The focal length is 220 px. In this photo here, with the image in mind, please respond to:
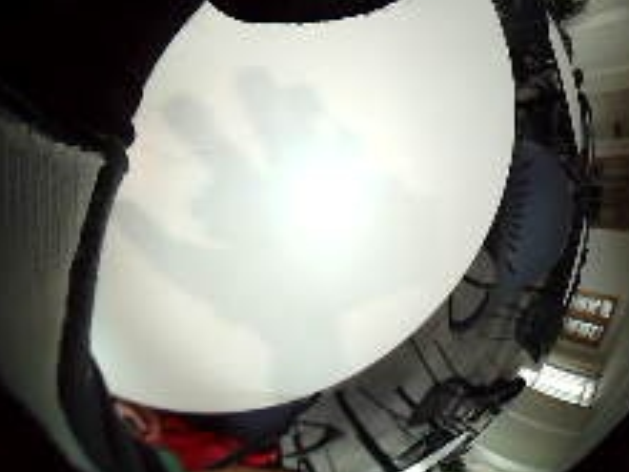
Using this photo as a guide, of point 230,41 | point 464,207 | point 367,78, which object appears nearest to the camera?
point 230,41

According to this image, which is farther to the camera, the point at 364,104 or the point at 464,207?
the point at 464,207

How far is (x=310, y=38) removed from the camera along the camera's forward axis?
0.418ft

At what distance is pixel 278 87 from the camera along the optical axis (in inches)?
5.40

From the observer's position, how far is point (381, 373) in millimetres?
1708

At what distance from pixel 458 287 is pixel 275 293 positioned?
2.107 meters

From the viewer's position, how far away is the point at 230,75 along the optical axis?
0.400ft

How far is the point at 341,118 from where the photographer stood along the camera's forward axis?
16.2 centimetres

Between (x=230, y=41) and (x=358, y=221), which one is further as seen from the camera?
(x=358, y=221)

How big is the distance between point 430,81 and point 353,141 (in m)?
0.127

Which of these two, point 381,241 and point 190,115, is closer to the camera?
point 190,115

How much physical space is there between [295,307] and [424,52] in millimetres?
292

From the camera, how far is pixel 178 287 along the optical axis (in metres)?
0.155

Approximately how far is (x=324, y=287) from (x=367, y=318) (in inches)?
2.61

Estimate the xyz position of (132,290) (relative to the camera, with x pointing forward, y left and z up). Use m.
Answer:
(0.144, 0.147, -0.052)

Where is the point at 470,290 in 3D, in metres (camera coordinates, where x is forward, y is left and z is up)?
(1.788, -1.465, -0.583)

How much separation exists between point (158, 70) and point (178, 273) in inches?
6.10

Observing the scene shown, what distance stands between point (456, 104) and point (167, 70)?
0.985 feet

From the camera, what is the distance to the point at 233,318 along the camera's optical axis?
17.2 centimetres

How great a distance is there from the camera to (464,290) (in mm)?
1777

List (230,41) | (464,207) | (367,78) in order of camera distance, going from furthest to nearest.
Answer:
(464,207)
(367,78)
(230,41)

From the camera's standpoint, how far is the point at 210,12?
0.312 feet

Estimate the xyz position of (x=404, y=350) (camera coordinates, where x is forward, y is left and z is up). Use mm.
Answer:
(1720, -763, -1022)
